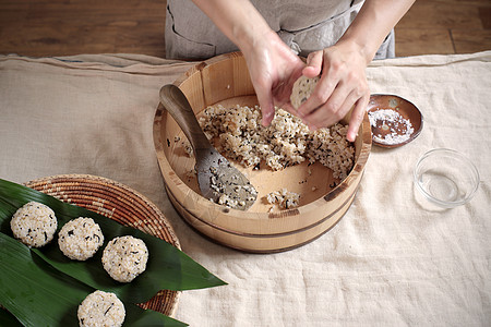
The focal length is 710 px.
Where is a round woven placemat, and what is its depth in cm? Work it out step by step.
Position in the image: (118, 212)
Opposite edges: (60, 174), (179, 292)
Span in the image = √((179 - 60)² + (292 - 174)²) = 168 px
Actual span ≈ 24.6 cm
Depth = focal length × actual span / span in the image = 710 × 24.6 / 168 = 104.0 cm
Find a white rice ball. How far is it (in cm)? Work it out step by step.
Position in the image: (124, 258)
Opposite edges: (109, 275), (141, 240)
Span in the image = √((141 - 109)² + (275 - 240)²) = 47 px
Actual span ≈ 6.4 cm
Depth = focal length × actual span / span in the image = 710 × 6.4 / 47 = 96.7 cm
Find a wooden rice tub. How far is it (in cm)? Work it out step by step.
Position in the image: (265, 181)
Opposite edges: (160, 105), (324, 231)
Span in the image = √((324 - 160)² + (231 - 105)²) = 207 px
Actual span ≈ 30.3 cm
Depth = focal length × actual span / span in the image = 710 × 30.3 / 207 = 103.9 cm
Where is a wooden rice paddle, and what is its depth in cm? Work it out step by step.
Position in the image: (207, 155)
Opposite edges: (163, 86), (243, 209)
Span in the image = √((243 - 163)² + (209 - 86)²) = 147 px
Actual span ≈ 22.2 cm
Depth = focal length × actual span / span in the image = 710 × 22.2 / 147 = 107.2 cm
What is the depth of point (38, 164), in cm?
116.1
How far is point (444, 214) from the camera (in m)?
1.102
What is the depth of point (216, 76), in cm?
116.1
